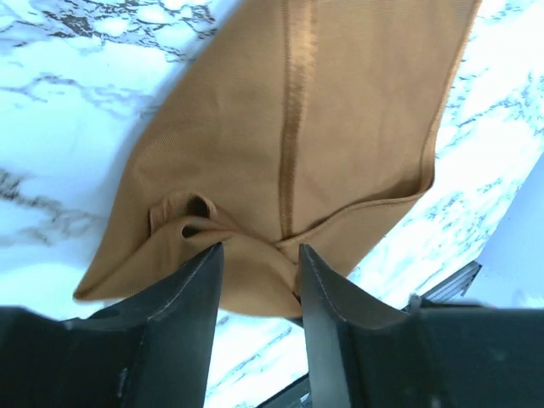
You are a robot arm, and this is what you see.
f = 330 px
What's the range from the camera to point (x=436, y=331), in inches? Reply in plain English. Point (x=436, y=331) appears at a camera distance of 1.2 in.
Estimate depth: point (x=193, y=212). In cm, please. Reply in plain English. The depth of point (x=193, y=212) is 15.8 cm.
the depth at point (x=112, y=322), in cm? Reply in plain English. In camera coordinates, point (x=112, y=322) has a depth of 6.4 cm.
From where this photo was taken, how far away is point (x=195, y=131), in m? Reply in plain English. The estimated depth of point (x=195, y=131) from the camera is 0.139 m.
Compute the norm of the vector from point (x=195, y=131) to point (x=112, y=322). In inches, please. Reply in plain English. Measured in 3D, the distance from point (x=195, y=131) to point (x=112, y=322) is 3.6 in.
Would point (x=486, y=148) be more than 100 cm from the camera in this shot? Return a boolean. false
